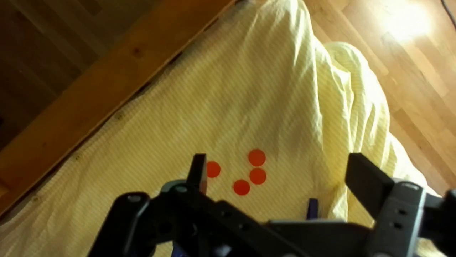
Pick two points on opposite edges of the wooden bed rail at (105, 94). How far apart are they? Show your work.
Actual span ~ 6.6 cm
Endpoints: (85, 72), (117, 107)
Span in the image = sqrt((117 - 85)**2 + (107 - 72)**2) = 47 px
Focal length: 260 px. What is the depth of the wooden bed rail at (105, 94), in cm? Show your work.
Depth = focal length * actual span / span in the image = 260 * 6.6 / 47 = 36.5 cm
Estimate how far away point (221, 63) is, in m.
0.456
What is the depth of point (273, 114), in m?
0.465
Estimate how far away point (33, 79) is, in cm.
137.2
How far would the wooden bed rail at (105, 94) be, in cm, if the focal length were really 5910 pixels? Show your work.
Depth = focal length * actual span / span in the image = 5910 * 6.6 / 47 = 829.9 cm
